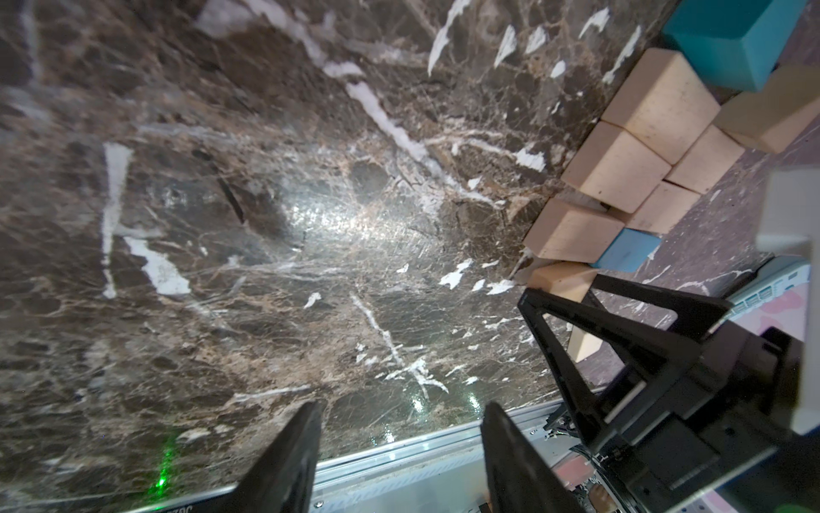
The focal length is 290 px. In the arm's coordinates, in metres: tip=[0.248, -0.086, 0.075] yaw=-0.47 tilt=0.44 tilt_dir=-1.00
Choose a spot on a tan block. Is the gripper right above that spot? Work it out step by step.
Tan block: at (664, 105)
Spot straight below the gripper: (351, 284)
Error right in the image ≈ 0.146 m
Error up in the image ≈ 0.068 m
Image right, in the arm's axes = (cos(yaw), sin(yaw)) = (cos(-0.47), sin(-0.47)) = (0.892, -0.453)
Image up, in the arm's axes = (-sin(yaw), cos(yaw)) = (0.453, 0.892)
Move = error right * image right + error up * image up = 0.146 * (0.892, -0.453) + 0.068 * (0.453, 0.892) = (0.161, -0.005) m
Goal = tip + move = (0.248, -0.086) + (0.161, -0.005) = (0.409, -0.091) m
Length of the move = sqrt(0.161^2 + (-0.005)^2) = 0.161 m
Lined up (within 0.02 m)? 0.161 >= 0.02, so no
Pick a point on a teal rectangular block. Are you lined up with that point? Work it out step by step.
Teal rectangular block: at (730, 36)
Spot straight below the gripper: (351, 284)
Error right in the image ≈ 0.143 m
Error up in the image ≈ 0.091 m
Image right, in the arm's axes = (cos(yaw), sin(yaw)) = (cos(-0.47), sin(-0.47)) = (0.892, -0.453)
Image up, in the arm's axes = (-sin(yaw), cos(yaw)) = (0.453, 0.892)
Move = error right * image right + error up * image up = 0.143 * (0.892, -0.453) + 0.091 * (0.453, 0.892) = (0.169, 0.016) m
Goal = tip + move = (0.248, -0.086) + (0.169, 0.016) = (0.417, -0.070) m
Length of the move = sqrt(0.169^2 + 0.016^2) = 0.170 m
Lined up (within 0.02 m)? 0.170 >= 0.02, so no
